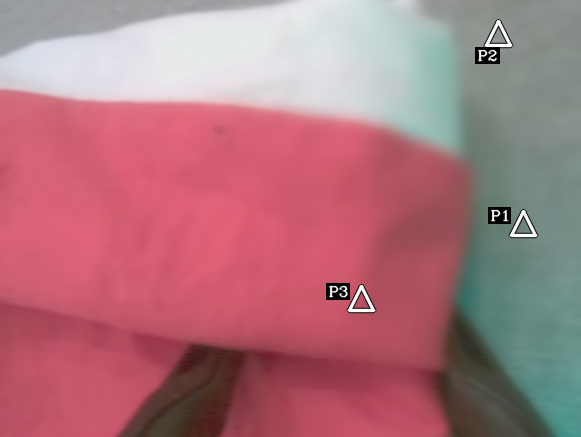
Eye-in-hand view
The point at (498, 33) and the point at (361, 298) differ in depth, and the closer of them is the point at (361, 298).
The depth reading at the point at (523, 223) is 8.7 cm.
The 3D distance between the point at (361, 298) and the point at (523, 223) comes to 3.8 cm.
